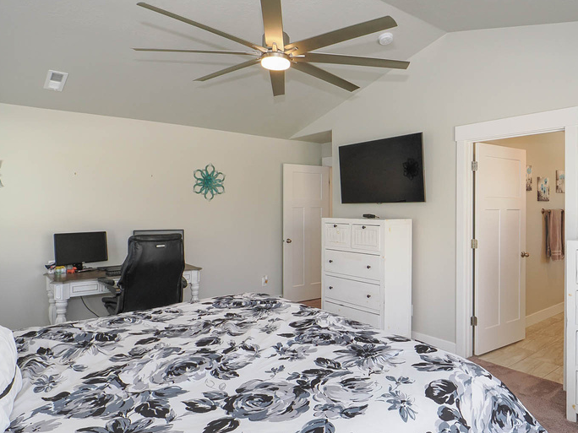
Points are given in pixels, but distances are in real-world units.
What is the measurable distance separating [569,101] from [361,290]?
2439mm

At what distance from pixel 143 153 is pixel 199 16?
213 centimetres

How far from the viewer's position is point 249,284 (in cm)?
561

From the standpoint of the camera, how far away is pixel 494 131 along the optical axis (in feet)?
10.8

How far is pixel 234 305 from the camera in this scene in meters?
2.74

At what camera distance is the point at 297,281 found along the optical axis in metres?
5.92

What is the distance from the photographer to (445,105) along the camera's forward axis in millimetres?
3713

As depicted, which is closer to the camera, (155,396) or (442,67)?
(155,396)

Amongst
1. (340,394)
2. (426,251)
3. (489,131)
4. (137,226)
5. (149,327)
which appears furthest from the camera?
(137,226)

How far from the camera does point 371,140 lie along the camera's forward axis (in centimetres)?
449

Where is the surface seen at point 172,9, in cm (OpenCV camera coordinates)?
(-80, -146, 302)

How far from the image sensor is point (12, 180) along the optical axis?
422cm

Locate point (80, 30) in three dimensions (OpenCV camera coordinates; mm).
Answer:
(-1495, -1367, 3238)

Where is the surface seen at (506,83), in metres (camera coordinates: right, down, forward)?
(1.82, -1.12, 3.20)

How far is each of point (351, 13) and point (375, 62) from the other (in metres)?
1.12

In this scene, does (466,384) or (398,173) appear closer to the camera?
(466,384)

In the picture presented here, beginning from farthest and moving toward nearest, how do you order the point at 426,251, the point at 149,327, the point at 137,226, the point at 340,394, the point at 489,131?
1. the point at 137,226
2. the point at 426,251
3. the point at 489,131
4. the point at 149,327
5. the point at 340,394

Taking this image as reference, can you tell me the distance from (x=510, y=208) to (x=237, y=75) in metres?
3.02

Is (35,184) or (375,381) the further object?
(35,184)

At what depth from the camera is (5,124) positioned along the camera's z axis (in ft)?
13.8

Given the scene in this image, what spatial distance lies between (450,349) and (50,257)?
396cm

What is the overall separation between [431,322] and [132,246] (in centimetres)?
280

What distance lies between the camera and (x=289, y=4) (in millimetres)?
3035
